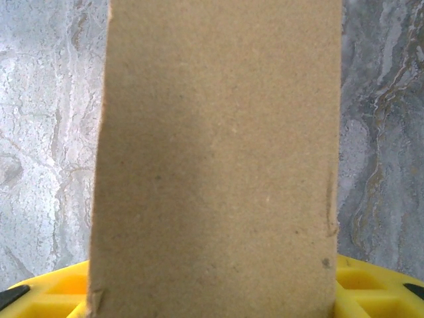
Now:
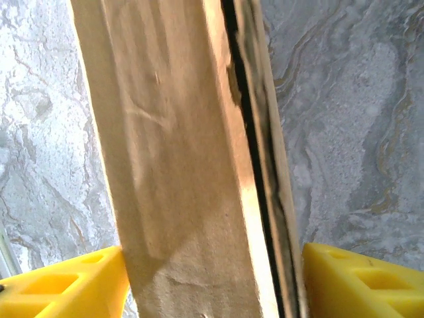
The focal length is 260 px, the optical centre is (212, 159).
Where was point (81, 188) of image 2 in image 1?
[48, 259]
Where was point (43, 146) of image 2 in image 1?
[9, 214]
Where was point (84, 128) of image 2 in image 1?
[56, 196]
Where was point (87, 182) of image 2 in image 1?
[55, 252]
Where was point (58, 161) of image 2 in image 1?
[25, 230]
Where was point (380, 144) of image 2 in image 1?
[354, 217]
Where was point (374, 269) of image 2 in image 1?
on the gripper
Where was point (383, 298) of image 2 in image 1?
on the gripper
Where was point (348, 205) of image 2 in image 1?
hidden
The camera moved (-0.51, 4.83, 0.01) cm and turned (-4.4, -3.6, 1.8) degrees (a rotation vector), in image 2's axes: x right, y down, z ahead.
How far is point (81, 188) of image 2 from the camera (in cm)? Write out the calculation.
Same point in image 1: (48, 259)
Lens distortion: small
Without the rotation = (48, 259) rotated by (4.4, 3.6, -1.8) degrees = (77, 238)
Shift in y = 238 − 188 = 50 px
Pixels from centre = 238 − 159 = 79 px
Depth = (focal length × move down − pixels from centre × move ahead) ÷ shift = (260 × 4.83 − 79 × 0.01) ÷ 50 = (1255.8 − 0.79) ÷ 50 = 1255.01 ÷ 50 = 25.1 cm
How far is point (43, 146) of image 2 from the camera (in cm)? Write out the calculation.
Same point in image 1: (9, 214)
Lens distortion: small
Without the rotation = (9, 214) rotated by (4.4, 3.6, -1.8) degrees = (38, 197)
Shift in y = 197 − 146 = 51 px
Pixels from centre = 197 − 159 = 38 px
Depth = (focal length × move down − pixels from centre × move ahead) ÷ shift = (260 × 4.83 − 38 × 0.01) ÷ 51 = (1255.8 − 0.38) ÷ 51 = 1255.42 ÷ 51 = 24.6 cm
